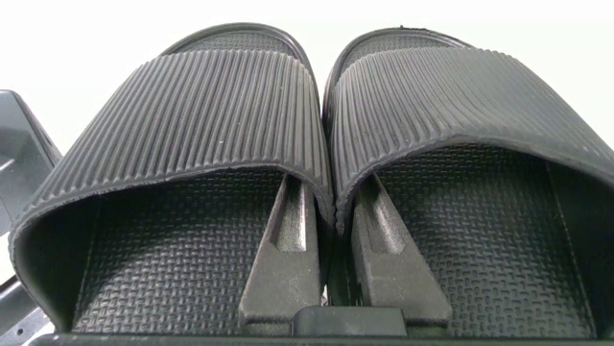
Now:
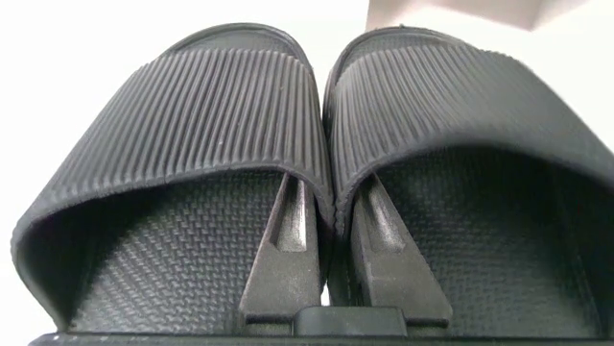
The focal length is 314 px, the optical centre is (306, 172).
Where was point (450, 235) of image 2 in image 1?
moved
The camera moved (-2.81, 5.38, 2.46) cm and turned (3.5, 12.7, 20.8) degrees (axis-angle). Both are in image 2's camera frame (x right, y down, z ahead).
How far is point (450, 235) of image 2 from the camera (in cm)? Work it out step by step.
Match in image 1: it moved, so can't triangulate
Estimated depth ≈ 10.8 cm
